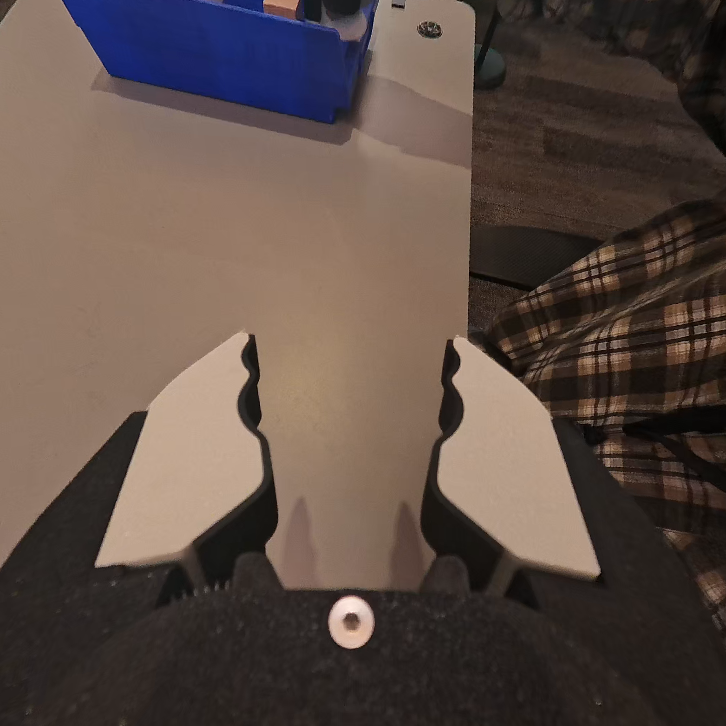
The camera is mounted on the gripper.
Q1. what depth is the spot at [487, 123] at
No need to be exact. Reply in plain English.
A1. From where the picture was taken, the spot at [487, 123] is about 154 cm away.

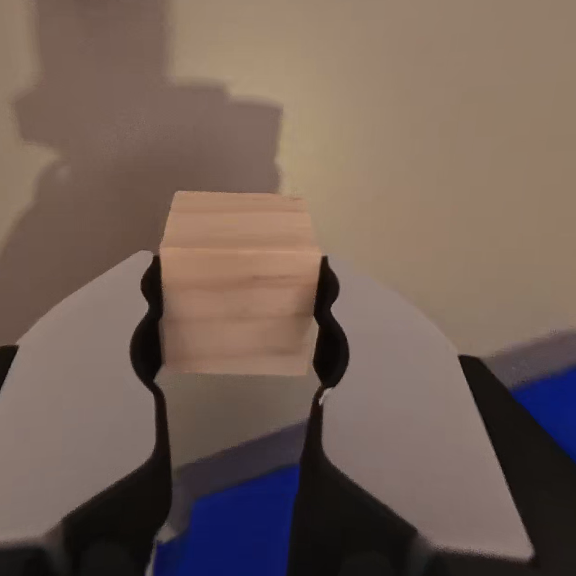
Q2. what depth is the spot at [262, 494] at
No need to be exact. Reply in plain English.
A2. From where the picture was taken, the spot at [262, 494] is about 29 cm away.

